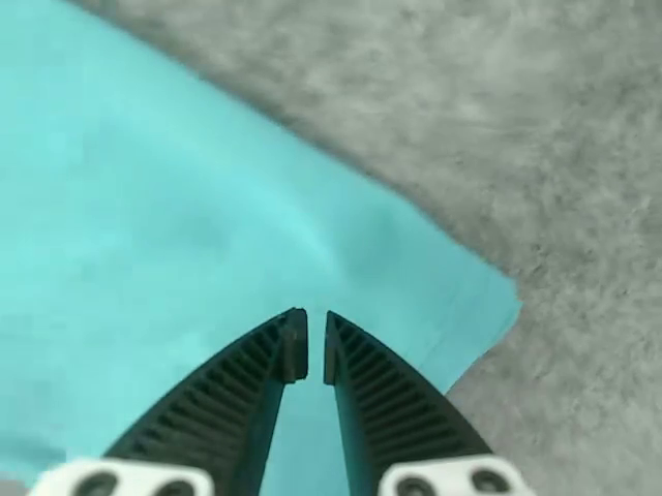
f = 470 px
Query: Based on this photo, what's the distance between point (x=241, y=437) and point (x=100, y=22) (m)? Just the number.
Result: 0.114
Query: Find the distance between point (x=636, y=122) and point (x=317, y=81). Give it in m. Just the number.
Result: 0.102
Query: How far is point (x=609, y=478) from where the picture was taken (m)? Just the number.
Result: 0.196
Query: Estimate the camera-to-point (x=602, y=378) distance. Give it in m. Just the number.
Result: 0.179
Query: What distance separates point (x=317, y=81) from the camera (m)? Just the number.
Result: 0.136
